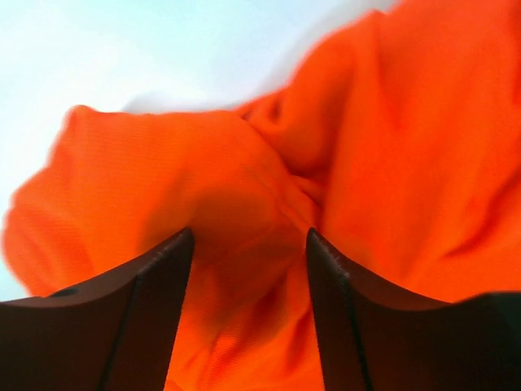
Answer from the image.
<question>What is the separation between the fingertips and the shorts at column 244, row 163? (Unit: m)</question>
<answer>0.034</answer>
